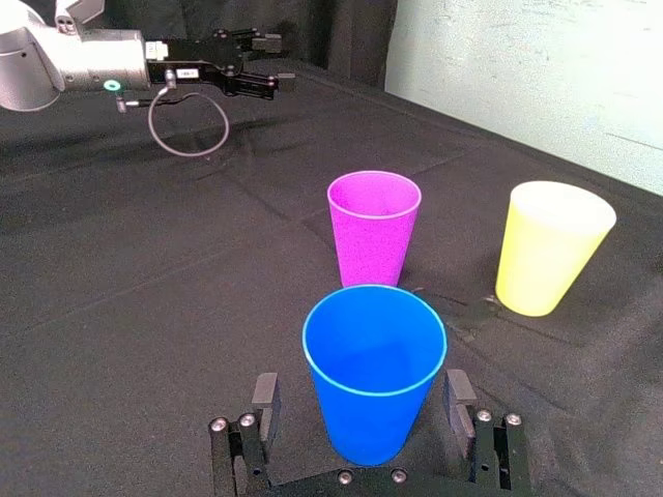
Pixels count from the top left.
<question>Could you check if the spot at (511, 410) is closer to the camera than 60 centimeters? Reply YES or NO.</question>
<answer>YES.</answer>
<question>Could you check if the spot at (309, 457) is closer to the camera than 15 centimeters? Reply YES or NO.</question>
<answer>NO.</answer>
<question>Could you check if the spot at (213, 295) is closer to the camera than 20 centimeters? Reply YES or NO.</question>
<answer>NO.</answer>
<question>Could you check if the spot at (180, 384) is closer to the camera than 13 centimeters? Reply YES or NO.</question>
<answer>NO.</answer>
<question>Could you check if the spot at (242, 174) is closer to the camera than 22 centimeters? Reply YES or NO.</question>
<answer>NO.</answer>
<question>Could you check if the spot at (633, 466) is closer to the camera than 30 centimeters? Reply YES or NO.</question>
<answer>YES.</answer>
